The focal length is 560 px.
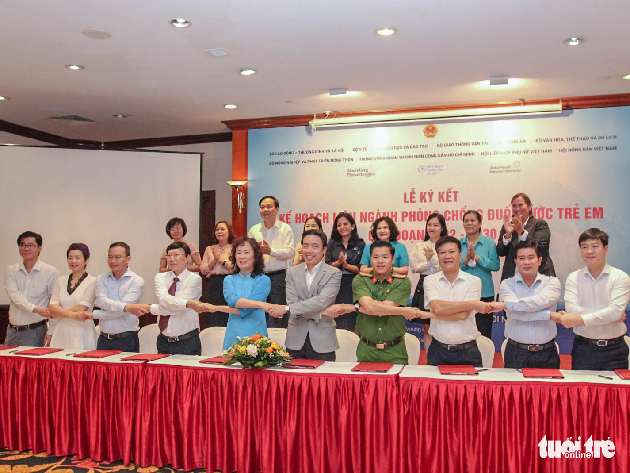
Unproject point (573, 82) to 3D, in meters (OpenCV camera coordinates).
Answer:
(2.55, -1.52, 5.55)

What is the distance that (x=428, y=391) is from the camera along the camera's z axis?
116 inches

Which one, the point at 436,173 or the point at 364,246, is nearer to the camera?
the point at 364,246

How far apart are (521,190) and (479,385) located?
12.9 ft

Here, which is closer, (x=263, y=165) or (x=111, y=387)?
(x=111, y=387)

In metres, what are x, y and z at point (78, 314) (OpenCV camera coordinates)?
(-1.80, 0.59, 4.27)

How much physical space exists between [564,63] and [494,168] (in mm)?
1600

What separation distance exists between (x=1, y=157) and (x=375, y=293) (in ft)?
16.7

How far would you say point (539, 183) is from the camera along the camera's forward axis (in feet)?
20.6

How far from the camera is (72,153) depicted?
6.84 m

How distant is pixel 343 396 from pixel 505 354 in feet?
3.93

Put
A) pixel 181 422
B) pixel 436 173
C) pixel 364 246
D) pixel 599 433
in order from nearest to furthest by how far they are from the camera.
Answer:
pixel 599 433
pixel 181 422
pixel 364 246
pixel 436 173

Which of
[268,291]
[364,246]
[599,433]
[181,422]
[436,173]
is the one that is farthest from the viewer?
[436,173]

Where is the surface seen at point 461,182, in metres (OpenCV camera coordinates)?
(1.69, -0.62, 6.46)

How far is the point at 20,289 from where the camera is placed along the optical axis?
195 inches

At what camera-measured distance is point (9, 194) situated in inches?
259

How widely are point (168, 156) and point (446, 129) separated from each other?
3.39 metres

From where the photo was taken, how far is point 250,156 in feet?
23.4

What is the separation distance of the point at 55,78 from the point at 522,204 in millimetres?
4531

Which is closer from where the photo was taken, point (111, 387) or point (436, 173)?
point (111, 387)

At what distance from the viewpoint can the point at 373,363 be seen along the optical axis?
3.34 m

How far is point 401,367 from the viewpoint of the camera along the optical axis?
327 cm

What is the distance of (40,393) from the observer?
362cm
